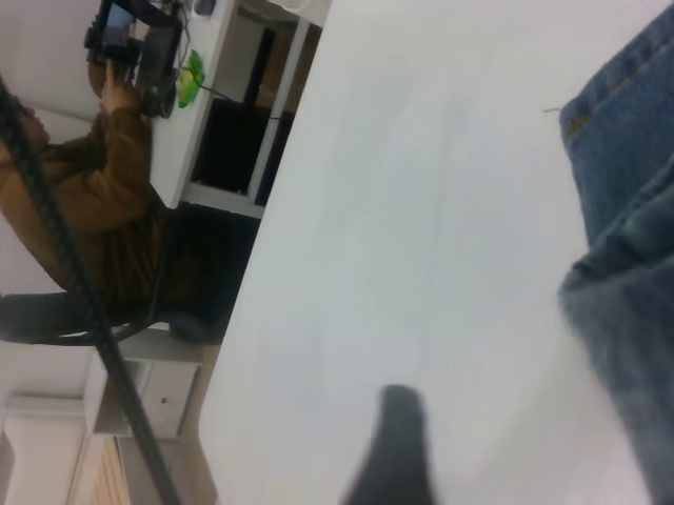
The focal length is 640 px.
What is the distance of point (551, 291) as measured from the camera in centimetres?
32.1

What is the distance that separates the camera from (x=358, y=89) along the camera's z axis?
20.74 inches

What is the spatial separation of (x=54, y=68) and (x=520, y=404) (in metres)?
2.582

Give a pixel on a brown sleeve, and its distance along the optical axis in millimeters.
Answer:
[100,179], 1720 millimeters

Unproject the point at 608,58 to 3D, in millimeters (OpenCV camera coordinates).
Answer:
(138, -100, 322)

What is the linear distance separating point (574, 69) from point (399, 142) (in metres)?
0.146

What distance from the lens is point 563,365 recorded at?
308mm

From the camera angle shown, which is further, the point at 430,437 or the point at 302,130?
the point at 302,130

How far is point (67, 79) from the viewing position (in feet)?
8.262

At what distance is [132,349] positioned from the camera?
3.512 m

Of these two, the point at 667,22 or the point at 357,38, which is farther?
the point at 357,38

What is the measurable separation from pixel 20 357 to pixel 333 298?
3.668m

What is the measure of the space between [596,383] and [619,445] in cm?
2.9

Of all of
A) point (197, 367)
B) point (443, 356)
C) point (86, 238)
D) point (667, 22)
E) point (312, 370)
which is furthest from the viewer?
point (197, 367)

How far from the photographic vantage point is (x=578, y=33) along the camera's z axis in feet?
1.126

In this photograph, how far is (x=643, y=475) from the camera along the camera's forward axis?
262 mm

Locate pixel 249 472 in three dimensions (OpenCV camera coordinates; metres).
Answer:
(-0.074, 0.192, 0.573)

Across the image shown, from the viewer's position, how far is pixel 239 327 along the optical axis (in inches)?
25.49
